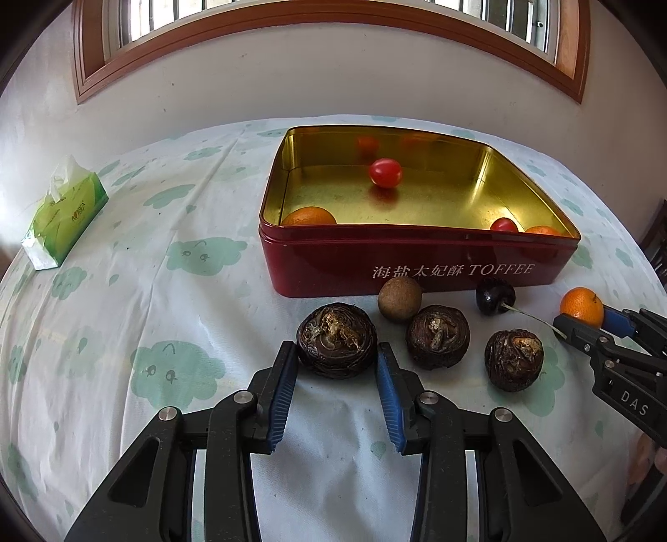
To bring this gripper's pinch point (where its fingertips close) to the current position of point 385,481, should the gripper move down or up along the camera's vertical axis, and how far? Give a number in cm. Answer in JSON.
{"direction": "down", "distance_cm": 5.4}

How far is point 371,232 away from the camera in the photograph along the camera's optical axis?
0.119m

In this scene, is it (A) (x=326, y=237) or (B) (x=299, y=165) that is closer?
(A) (x=326, y=237)

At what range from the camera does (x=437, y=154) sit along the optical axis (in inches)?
10.01

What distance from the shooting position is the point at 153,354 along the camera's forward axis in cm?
12.2

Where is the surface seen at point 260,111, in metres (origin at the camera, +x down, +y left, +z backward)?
(-0.404, 0.177, -0.491)

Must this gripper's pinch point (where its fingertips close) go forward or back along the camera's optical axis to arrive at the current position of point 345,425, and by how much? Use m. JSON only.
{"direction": "back", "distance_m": 0.025}

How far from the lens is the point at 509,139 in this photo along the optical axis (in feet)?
1.742

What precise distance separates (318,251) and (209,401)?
0.096 metres

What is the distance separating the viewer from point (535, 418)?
0.099 meters

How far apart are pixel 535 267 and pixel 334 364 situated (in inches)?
6.20

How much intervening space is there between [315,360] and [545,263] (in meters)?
0.175

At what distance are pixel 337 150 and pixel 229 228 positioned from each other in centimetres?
14.2

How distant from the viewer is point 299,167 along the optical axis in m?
0.259

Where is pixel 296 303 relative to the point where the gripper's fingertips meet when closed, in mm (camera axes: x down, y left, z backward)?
(-23, 23, -20)

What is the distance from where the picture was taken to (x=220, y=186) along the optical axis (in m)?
0.242

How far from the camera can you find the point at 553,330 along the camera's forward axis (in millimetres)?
136

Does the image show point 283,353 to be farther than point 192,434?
Yes

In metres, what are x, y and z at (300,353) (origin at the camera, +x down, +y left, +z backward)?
(0.033, 0.016, -0.117)

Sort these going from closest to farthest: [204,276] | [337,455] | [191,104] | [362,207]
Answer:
[337,455]
[204,276]
[362,207]
[191,104]

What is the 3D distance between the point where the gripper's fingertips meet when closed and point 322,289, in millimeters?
36

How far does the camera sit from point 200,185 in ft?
0.810

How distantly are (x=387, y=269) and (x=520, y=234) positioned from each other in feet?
0.281

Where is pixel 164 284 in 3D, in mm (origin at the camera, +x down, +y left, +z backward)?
(1, 123, -155)

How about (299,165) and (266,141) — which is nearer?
(299,165)

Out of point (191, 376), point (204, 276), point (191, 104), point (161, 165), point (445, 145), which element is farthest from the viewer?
point (191, 104)

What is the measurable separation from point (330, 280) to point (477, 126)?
679mm
